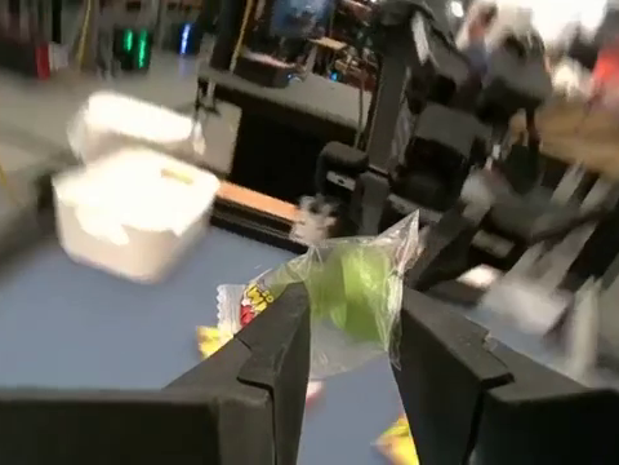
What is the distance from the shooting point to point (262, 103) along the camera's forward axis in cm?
99.4

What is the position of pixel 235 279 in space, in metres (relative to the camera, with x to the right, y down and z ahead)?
(-0.098, 0.062, 0.552)

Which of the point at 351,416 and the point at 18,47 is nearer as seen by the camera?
the point at 351,416

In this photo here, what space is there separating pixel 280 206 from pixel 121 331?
1.279 feet

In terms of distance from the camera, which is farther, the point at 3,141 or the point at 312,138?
the point at 3,141

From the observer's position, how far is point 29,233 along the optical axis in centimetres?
49.2

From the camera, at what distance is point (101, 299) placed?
45.3 centimetres

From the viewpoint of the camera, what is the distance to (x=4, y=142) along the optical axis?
8.266ft

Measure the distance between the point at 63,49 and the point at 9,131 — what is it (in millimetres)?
1737

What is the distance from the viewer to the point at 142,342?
41.5 cm

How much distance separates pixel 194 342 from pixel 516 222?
327 mm

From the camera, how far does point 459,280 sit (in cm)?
66.0

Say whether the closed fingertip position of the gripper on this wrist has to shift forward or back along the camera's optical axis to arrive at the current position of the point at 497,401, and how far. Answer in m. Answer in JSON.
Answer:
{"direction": "back", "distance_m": 0.054}

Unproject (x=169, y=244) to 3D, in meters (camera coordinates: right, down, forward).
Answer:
(-0.164, 0.015, 0.490)

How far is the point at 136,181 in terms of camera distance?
0.598 meters

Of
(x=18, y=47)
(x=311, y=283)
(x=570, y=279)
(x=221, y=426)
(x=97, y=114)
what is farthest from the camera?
(x=18, y=47)

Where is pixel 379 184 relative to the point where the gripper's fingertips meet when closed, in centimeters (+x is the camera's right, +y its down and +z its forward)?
(4.8, -6.0, 23.7)

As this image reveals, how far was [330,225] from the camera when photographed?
0.710m

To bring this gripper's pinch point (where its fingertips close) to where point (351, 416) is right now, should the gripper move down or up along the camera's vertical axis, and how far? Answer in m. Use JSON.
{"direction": "down", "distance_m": 0.161}

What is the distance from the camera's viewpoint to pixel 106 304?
0.447m

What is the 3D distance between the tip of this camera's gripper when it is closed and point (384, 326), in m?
0.011

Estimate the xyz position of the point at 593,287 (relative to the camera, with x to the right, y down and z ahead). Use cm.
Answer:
(42.8, 8.3, 62.3)

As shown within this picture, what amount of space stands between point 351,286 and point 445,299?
59.7 centimetres

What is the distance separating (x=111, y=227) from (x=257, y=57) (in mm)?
694

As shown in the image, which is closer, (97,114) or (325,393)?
(325,393)

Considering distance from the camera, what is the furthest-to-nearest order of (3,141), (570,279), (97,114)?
(3,141), (97,114), (570,279)

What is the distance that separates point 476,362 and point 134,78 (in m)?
5.206
